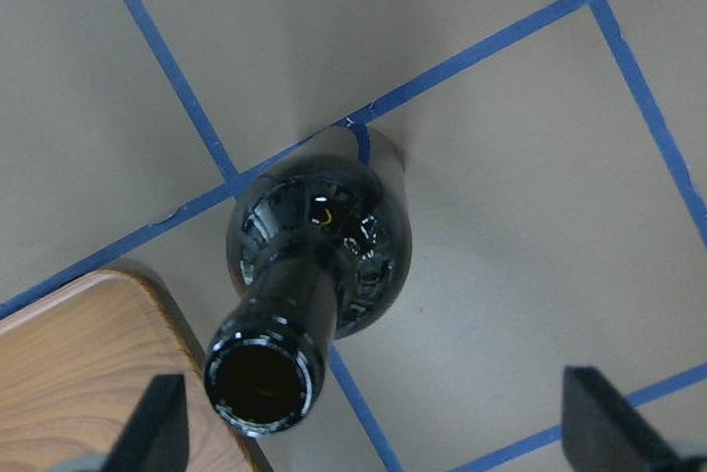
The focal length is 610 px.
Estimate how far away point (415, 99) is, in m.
0.371
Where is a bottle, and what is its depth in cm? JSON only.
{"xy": [319, 226], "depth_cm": 21.4}
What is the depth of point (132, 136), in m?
0.395
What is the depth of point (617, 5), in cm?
35.0
